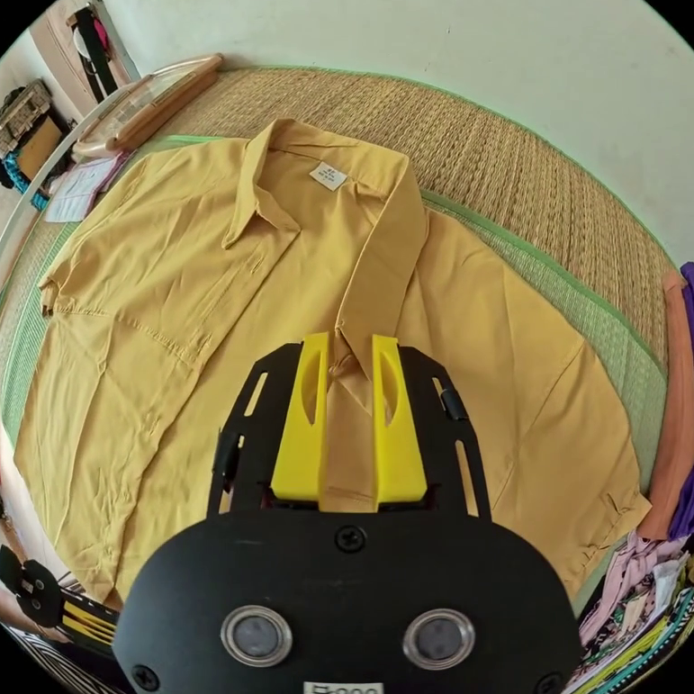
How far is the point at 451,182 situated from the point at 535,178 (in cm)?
16.0

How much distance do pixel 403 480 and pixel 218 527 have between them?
0.05 metres

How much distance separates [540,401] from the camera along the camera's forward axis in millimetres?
214

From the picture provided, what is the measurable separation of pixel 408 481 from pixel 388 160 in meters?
0.31

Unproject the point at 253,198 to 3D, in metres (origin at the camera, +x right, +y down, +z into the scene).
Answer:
(-0.101, -0.159, 0.233)

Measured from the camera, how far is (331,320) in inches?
9.38

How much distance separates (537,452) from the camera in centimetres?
20.6

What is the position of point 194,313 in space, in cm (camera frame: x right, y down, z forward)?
(-17.4, -3.7, 25.6)

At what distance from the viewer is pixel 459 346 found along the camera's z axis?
22.7cm

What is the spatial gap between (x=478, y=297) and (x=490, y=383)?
0.09 m

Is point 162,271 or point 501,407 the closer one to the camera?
point 501,407

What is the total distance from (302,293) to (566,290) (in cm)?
32.4

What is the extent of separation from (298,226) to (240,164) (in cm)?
16.2

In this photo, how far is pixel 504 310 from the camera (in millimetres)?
229

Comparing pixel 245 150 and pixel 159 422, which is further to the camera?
pixel 245 150

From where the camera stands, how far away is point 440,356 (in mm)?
227

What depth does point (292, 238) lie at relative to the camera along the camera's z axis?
25.4 centimetres

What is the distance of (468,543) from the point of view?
4.2cm

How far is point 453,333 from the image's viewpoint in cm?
22.8

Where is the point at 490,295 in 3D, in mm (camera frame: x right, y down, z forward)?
(148, -53, 232)

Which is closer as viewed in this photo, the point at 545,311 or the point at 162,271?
the point at 545,311
